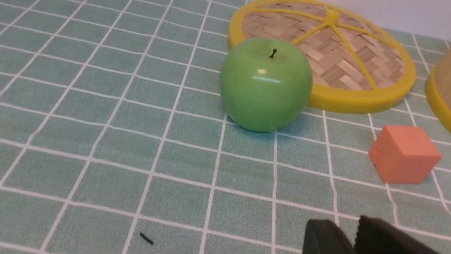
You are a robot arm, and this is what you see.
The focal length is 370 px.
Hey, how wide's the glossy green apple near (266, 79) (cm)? I'd say 7.5 centimetres.
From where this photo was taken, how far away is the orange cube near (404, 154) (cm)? It's roughly 29.2 centimetres from the lens.
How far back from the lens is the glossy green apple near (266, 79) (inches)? The camera is 11.3 inches from the glossy green apple near (266, 79).
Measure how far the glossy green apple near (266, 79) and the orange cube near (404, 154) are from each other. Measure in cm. The distance is about 12.3 centimetres.
